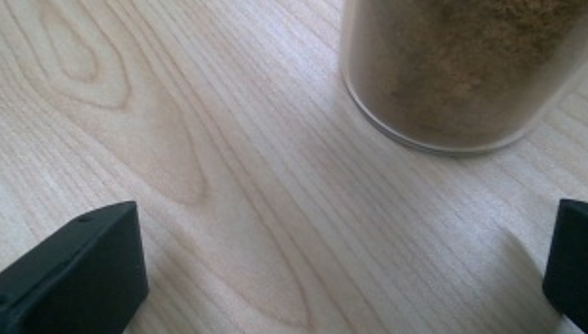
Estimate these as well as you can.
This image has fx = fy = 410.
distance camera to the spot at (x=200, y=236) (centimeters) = 13.1
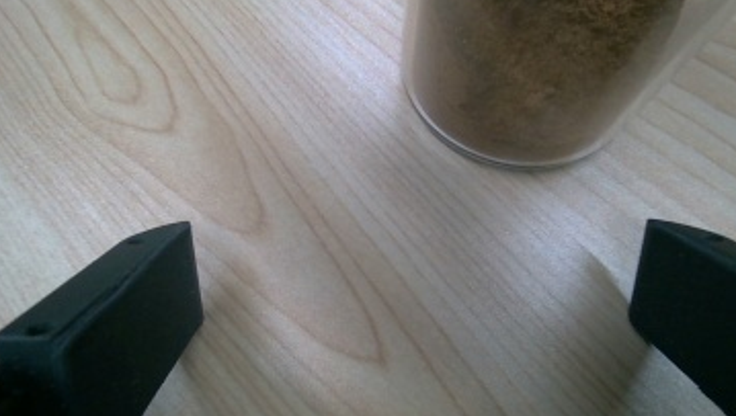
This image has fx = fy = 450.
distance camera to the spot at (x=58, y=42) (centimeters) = 16.4
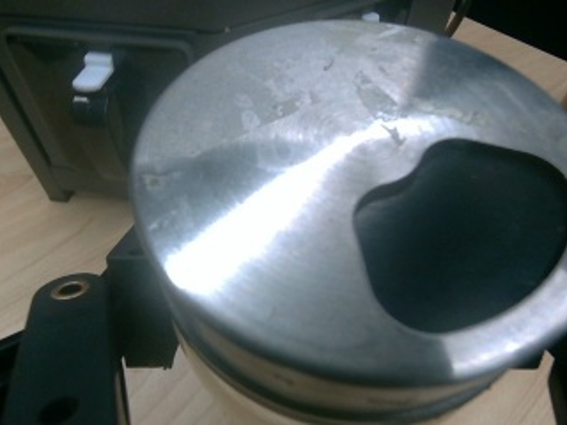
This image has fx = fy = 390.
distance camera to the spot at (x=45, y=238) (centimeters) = 21.7
